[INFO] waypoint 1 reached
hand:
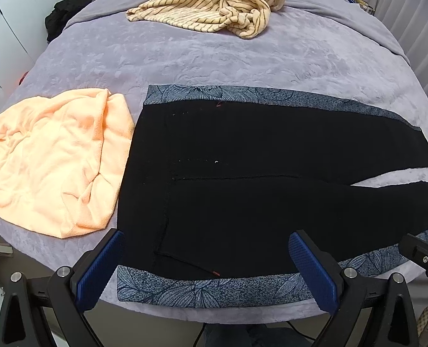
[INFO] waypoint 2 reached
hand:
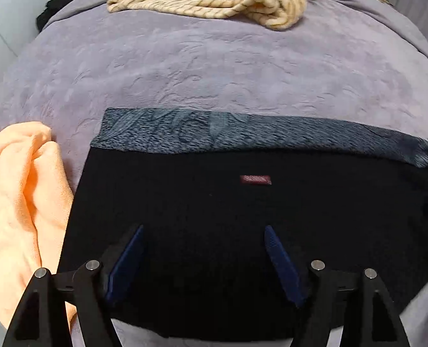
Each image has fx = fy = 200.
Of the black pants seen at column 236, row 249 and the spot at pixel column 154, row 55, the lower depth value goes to the black pants seen at column 236, row 249.
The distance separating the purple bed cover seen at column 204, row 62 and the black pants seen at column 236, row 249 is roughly 22.4 centimeters.
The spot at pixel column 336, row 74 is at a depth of 22.2 centimeters.
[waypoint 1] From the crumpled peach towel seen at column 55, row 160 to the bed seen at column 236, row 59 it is 43.1 centimeters.
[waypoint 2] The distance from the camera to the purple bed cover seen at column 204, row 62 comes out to 22.8 centimeters.
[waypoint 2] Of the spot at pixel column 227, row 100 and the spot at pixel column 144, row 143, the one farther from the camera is the spot at pixel column 227, row 100.
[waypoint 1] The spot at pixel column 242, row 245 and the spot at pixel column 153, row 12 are 73.7 centimeters apart.
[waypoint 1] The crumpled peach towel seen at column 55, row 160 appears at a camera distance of 28.0 centimeters.
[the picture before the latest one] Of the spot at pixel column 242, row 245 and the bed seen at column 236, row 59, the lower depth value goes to the spot at pixel column 242, row 245.
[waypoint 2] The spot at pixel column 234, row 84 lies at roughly 21.5 centimeters from the camera.
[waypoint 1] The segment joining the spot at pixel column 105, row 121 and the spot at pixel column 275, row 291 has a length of 37.5 centimeters.
